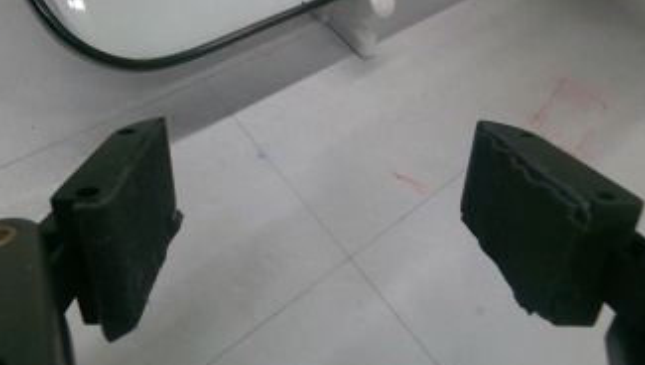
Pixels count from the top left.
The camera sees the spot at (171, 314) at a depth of 12.7 cm.
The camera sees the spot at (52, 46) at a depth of 16.5 cm.
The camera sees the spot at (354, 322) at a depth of 13.9 cm.
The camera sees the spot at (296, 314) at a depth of 13.5 cm.
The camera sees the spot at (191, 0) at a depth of 13.7 cm.
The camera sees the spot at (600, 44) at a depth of 24.6 cm.
